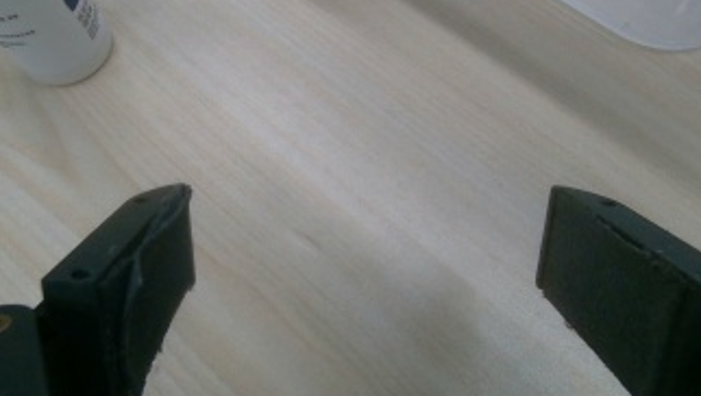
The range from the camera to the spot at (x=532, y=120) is 15.1cm.
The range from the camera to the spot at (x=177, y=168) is 14.1cm.
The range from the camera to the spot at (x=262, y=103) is 14.8cm.
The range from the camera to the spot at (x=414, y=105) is 15.1cm.
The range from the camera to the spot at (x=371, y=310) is 13.3cm.
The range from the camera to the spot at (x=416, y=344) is 13.1cm.
